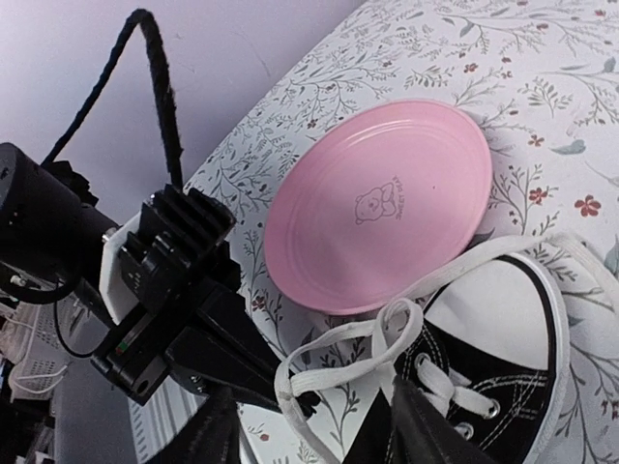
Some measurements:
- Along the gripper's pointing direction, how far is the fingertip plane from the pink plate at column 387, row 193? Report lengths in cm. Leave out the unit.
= 18.4
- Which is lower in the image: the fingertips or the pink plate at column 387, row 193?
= the fingertips
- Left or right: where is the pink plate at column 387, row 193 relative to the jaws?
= right
